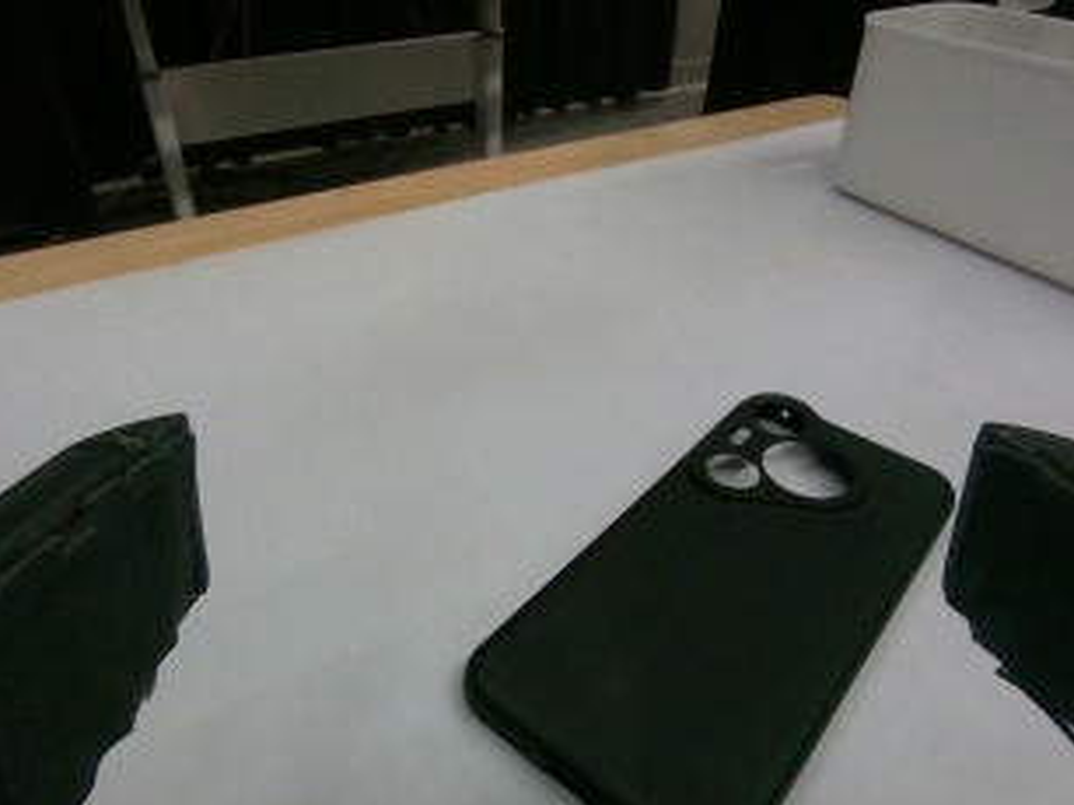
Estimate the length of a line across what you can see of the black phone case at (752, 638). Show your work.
Physical size ≈ 7.4 cm
Edges: (592, 546), (843, 691)
Apparent size = √((843 − 592)² + (691 − 546)²) = 290 px
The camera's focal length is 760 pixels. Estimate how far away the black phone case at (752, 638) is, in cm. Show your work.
Distance = focal length × physical size ÷ apparent size = 760 × 7.4 ÷ 290 = 19.4 cm
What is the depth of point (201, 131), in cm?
159.4
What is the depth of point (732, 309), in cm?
34.9
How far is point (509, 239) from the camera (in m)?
0.40
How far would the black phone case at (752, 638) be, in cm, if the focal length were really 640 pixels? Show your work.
Distance = focal length × physical size ÷ apparent size = 640 × 7.4 ÷ 290 = 16.3 cm
